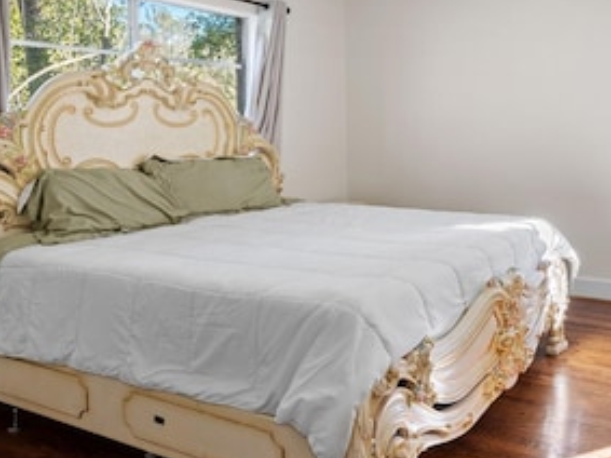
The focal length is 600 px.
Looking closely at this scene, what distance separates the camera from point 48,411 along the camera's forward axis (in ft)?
9.40

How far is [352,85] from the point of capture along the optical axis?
5.31m

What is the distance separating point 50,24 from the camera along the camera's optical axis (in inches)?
145

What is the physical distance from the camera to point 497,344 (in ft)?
8.21

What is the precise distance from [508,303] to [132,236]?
1.84 m

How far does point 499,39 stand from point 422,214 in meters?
1.81

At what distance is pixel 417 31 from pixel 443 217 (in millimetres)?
2130

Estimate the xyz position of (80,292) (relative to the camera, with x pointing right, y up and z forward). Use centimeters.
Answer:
(-81, -22, 265)

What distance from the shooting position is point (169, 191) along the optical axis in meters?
3.71

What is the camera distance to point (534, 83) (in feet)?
13.8

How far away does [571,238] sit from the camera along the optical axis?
13.9 ft

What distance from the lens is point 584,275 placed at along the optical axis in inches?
166

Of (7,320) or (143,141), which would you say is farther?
(143,141)

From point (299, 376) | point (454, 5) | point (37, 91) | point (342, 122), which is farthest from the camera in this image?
point (342, 122)

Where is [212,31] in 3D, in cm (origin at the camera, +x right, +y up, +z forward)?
(-64, 144, 444)

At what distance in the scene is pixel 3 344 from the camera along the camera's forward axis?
9.75ft

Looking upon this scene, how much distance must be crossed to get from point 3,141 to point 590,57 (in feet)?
11.8

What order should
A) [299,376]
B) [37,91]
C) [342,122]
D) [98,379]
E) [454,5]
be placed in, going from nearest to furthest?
[299,376]
[98,379]
[37,91]
[454,5]
[342,122]

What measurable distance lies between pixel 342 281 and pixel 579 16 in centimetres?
310

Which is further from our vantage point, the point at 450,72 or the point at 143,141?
the point at 450,72

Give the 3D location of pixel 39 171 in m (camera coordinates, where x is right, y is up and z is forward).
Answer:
(-1.28, 0.32, 3.43)

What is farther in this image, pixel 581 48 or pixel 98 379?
pixel 581 48

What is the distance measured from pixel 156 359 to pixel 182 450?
1.05 ft
